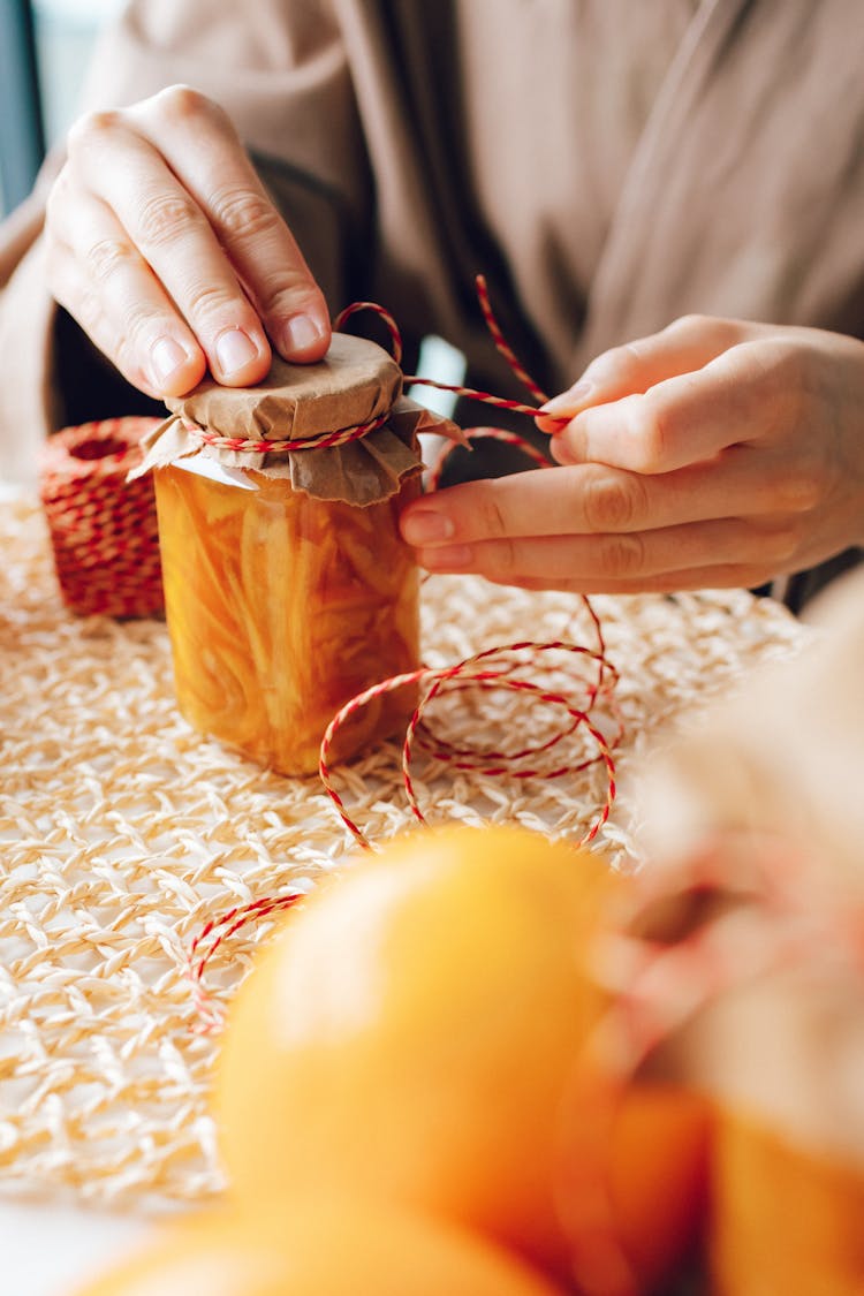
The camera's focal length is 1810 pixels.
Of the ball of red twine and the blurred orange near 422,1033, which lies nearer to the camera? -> The blurred orange.
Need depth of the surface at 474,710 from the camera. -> ~56.7 cm.
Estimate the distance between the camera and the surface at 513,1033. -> ~33.1 cm.
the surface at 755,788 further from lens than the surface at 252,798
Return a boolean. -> False
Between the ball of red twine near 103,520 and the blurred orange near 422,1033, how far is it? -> ~30.1 cm.
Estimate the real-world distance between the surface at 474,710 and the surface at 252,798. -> ~8.3 cm.
